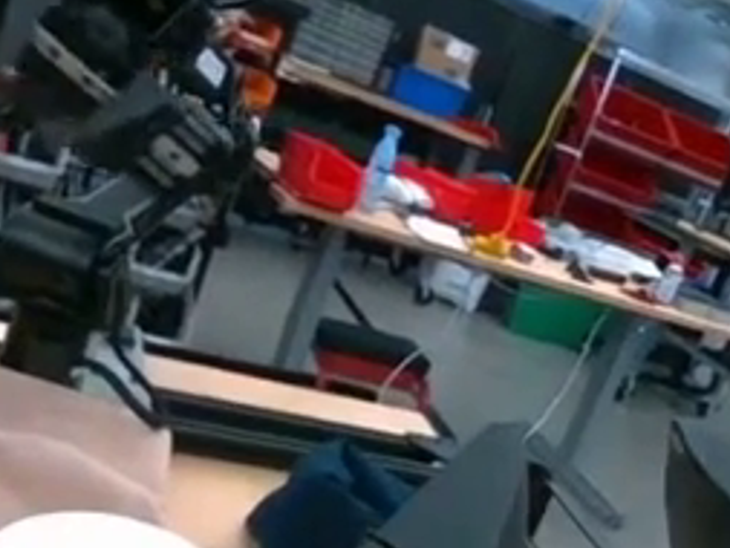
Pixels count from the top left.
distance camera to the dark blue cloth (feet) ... 2.0
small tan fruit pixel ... Not found
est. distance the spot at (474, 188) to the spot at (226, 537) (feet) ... 7.1
